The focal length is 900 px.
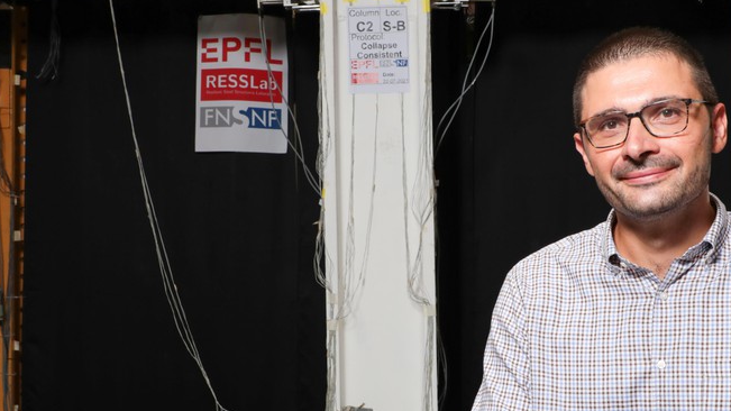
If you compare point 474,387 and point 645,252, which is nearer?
point 645,252

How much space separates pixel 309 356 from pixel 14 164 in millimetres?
1310

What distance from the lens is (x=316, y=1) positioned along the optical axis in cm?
280

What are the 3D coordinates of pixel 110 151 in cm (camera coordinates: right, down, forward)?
(-92, -20, 333)

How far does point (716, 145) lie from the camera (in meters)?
1.30

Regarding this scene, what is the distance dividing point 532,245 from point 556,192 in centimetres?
21

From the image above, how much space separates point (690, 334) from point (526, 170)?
6.30 ft

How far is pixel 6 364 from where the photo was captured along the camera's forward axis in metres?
3.35

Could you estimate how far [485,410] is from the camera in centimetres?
135

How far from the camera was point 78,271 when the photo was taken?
3.33 meters

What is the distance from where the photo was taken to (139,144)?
3311 millimetres

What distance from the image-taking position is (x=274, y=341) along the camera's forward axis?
10.7 ft

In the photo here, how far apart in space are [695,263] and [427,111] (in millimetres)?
1538

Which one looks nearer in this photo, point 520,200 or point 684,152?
point 684,152

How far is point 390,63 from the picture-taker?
275 cm

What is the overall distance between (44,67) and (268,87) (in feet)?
2.69

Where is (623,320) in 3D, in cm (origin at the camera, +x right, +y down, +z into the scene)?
(38, 17, 132)

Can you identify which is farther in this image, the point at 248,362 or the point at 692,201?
the point at 248,362

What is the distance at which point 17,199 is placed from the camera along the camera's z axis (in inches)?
135

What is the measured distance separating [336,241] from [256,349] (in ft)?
2.32

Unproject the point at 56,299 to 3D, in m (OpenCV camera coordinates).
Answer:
(-1.11, 0.34, 3.33)
